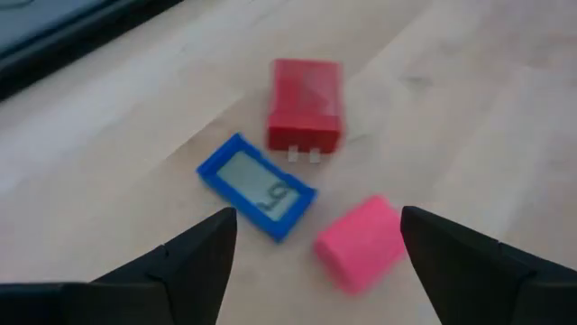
What is the true length of the red block near 306,103, not its size in pixels? Reply in plain English. Answer: The object referred to as the red block near 306,103 is roughly 6.1 cm long.
The red block near 306,103 — how wide is it in reality? Reply in plain English. Answer: The physical width of the red block near 306,103 comes out to 4.1 cm.
Which object lies further away from the lens, the pink block near 361,243 or the red block near 306,103? Reply in plain English. Answer: Seen from the camera, of the pink block near 361,243 and the red block near 306,103 the further one is the red block.
